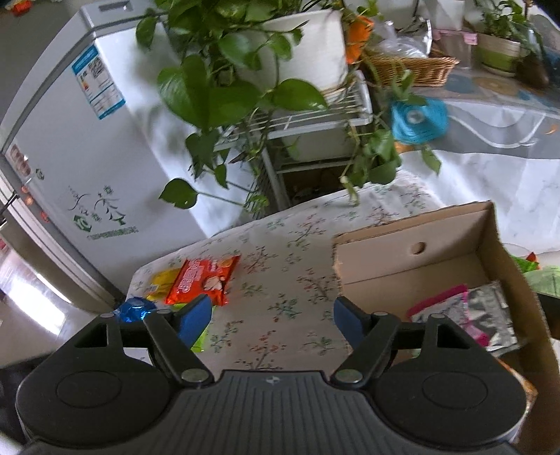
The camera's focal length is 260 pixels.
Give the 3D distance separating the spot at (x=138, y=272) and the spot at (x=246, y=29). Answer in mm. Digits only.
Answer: 458
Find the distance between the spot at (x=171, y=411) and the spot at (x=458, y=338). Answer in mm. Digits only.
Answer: 84
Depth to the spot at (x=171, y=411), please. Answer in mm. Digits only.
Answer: 42
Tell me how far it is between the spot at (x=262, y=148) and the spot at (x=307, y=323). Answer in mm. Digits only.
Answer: 230
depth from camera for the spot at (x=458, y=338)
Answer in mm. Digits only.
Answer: 64
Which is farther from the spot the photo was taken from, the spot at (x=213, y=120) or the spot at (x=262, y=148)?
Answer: spot at (x=262, y=148)
